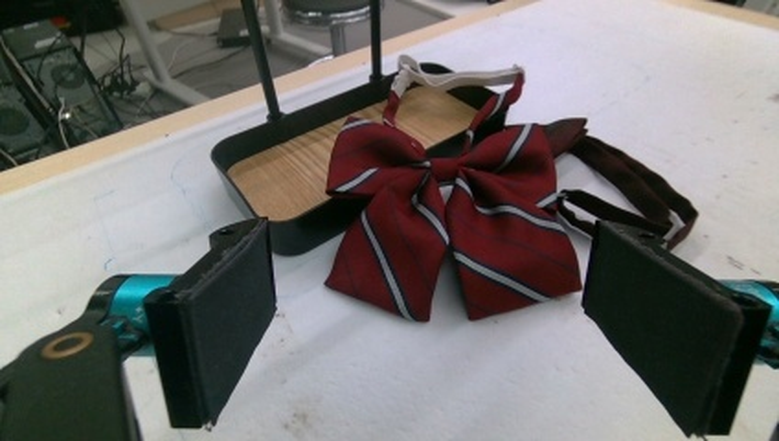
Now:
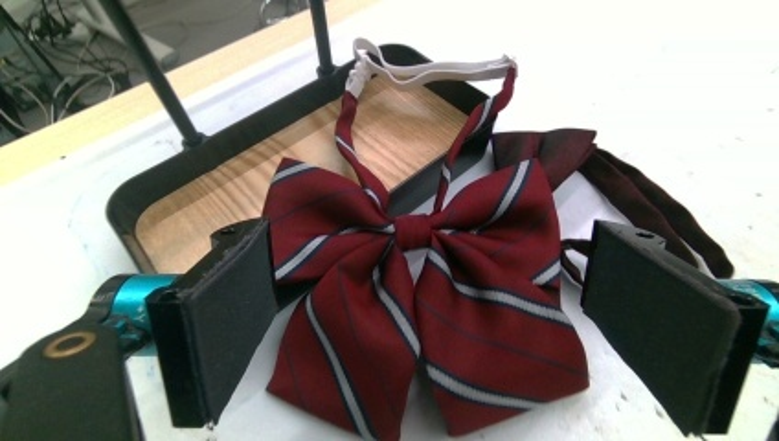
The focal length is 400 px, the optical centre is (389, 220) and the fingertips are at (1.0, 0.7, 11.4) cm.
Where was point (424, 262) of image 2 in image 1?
[453, 187]
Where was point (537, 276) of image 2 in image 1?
[539, 201]
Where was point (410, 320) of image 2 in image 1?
[443, 223]
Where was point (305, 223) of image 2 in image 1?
[362, 158]
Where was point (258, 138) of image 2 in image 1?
[320, 123]
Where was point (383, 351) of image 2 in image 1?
[421, 242]
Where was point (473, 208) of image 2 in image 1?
[489, 153]
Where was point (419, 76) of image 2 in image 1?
[448, 80]
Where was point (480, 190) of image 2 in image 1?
[495, 141]
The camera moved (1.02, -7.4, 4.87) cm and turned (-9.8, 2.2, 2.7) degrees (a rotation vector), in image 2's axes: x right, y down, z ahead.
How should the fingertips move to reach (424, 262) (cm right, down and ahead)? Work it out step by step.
Match in image 1: (453, 187)
Lens distortion: small
Without the rotation = (453, 187) rotated by (9.8, -2.2, -2.7) degrees = (436, 114)
Shift in y = 114 - 262 = -148 px
Pixels from centre = 114 - 220 = -106 px
Depth = (focal length * move down - pixels from centre * move ahead) / shift = (400 * (-7.4) - (-106) * 4.87) / (-148) = (-2960 - (-516.22)) / (-148) = -2443.78 / (-148) = 16.5 cm
Right of the camera = (x - centre x) * depth / focal length = (424 - 389) * 16.5 / 400 = 1.4 cm
Down from the camera = (y - centre y) * depth / focal length = (262 - 220) * 16.5 / 400 = 1.7 cm
Offset = (right, down, depth) - fingertips = (1.4, 1.7, 16.5) - (1.0, 0.7, 11.4) = (0.4, 1.0, 5.1) cm
Would closing now pinch that exact spot? no
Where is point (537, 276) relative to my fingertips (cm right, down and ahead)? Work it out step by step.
Match in image 1: (539, 201)
Lens distortion: small
Without the rotation = (539, 201) rotated by (9.8, -2.2, -2.7) degrees = (522, 125)
Shift in y = 125 - 276 = -151 px
Pixels from centre = 125 - 220 = -95 px
Depth = (focal length * move down - pixels from centre * move ahead) / shift = (400 * (-7.4) - (-95) * 4.87) / (-151) = (-2960 - (-462.65)) / (-151) = -2497.35 / (-151) = 16.5 cm
Right of the camera = (x - centre x) * depth / focal length = (537 - 389) * 16.5 / 400 = 6.1 cm
Down from the camera = (y - centre y) * depth / focal length = (276 - 220) * 16.5 / 400 = 2.3 cm
Offset = (right, down, depth) - fingertips = (6.1, 2.3, 16.5) - (1.0, 0.7, 11.4) = (5.1, 1.6, 5.1) cm
Would closing now pinch that exact spot? no
